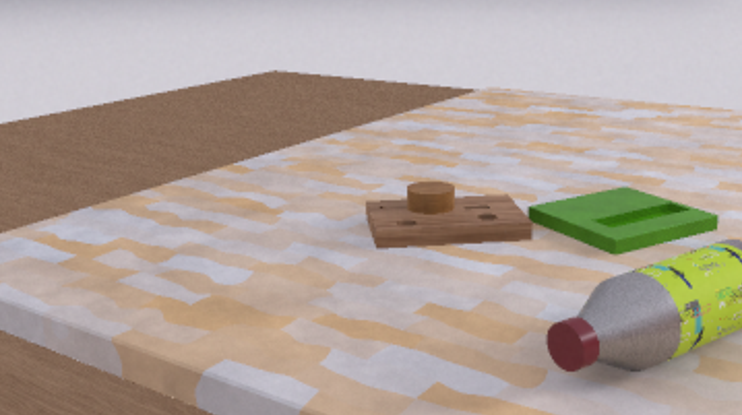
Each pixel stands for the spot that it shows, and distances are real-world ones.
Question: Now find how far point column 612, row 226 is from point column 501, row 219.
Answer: 10.4 cm

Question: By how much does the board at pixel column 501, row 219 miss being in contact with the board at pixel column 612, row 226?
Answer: 1.2 cm

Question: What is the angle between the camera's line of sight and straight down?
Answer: 73°

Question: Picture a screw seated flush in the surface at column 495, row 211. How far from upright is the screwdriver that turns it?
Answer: 2°

